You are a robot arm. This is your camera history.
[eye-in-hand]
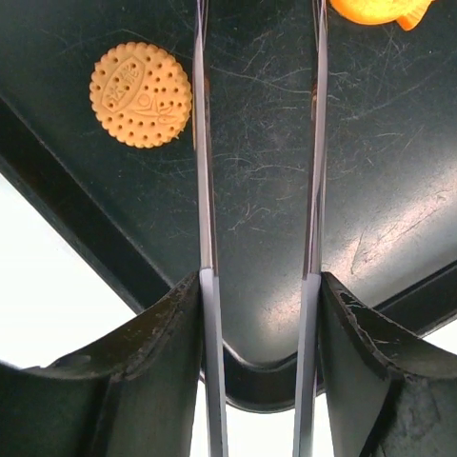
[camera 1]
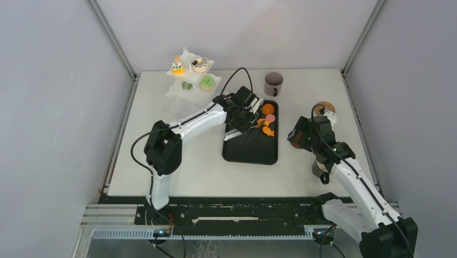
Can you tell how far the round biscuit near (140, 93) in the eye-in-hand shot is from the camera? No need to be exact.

193 mm from the camera.

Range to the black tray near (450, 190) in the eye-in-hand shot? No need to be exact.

231 mm or so.

